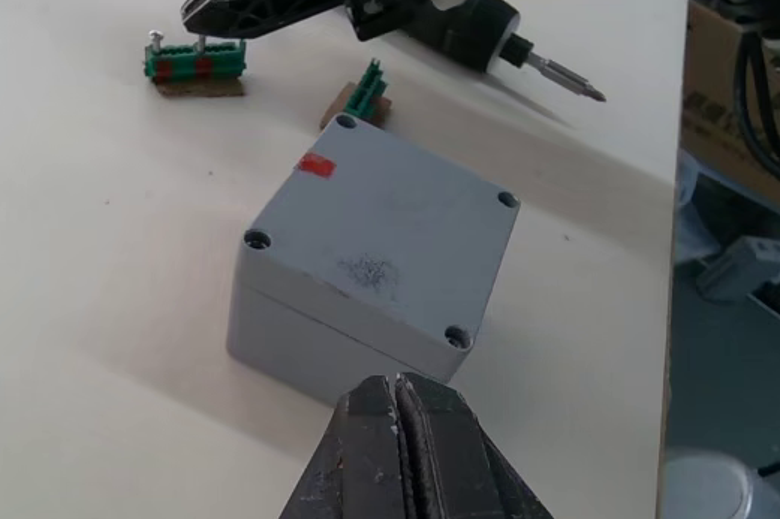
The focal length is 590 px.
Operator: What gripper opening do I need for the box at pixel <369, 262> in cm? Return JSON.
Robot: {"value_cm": 7.3}
